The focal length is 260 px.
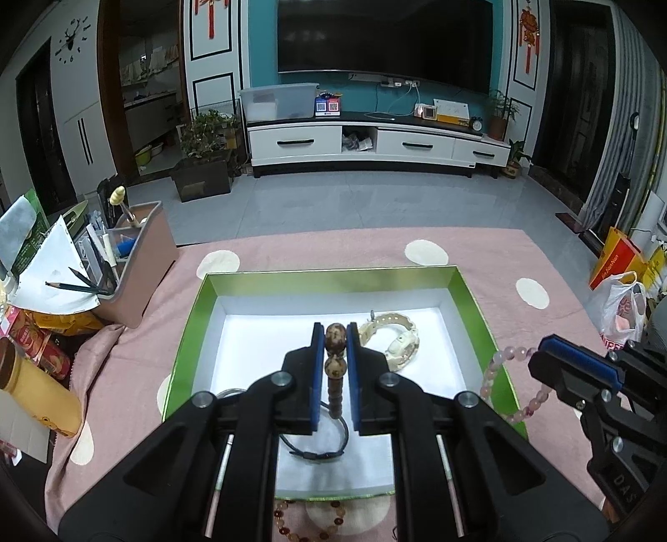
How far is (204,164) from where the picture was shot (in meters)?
1.351

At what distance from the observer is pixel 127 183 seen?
5.893 feet

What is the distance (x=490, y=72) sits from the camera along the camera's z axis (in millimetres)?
1364

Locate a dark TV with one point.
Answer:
[384, 37]

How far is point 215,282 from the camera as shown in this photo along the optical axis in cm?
25.6

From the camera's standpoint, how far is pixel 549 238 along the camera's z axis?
49.06 inches

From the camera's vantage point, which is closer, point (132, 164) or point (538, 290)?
point (538, 290)

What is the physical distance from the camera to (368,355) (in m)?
0.093

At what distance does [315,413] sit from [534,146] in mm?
3048

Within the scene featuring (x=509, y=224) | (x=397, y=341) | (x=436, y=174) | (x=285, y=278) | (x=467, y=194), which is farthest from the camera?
(x=436, y=174)

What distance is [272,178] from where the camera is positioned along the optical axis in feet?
5.414

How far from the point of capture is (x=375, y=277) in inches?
10.42

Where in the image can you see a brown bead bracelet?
[335,333]

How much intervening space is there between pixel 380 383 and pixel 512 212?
6.201ft

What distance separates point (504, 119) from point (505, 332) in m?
2.268

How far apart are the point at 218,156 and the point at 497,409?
1745mm

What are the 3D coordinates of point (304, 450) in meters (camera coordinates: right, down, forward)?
(-0.026, 0.167, 0.184)

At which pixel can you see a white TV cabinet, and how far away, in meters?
(375,144), 1.591 meters

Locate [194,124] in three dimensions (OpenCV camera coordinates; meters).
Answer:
(-0.947, -0.959, 1.372)

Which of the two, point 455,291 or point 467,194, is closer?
point 455,291
